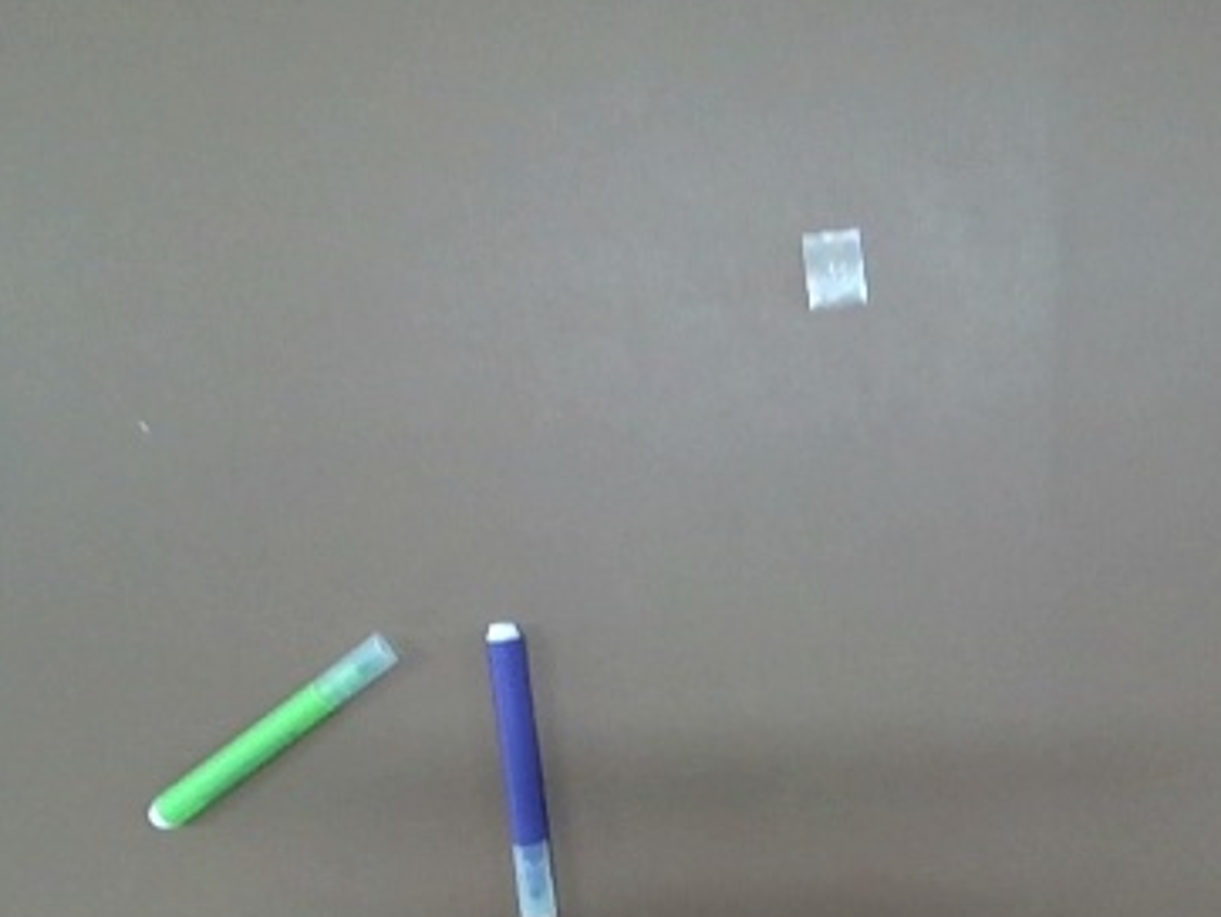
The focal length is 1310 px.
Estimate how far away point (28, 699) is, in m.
0.579
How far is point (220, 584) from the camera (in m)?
0.569
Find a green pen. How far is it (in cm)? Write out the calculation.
Location: (365, 662)
Opposite edges: (152, 824), (389, 646)
Apparent span = √((389 − 152)² + (824 − 646)²) = 296 px
Physical span ≈ 13.3 cm
Depth = focal length × physical span ÷ apparent span = 1310 × 13.3 ÷ 296 = 58.9 cm
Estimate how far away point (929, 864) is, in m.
0.576
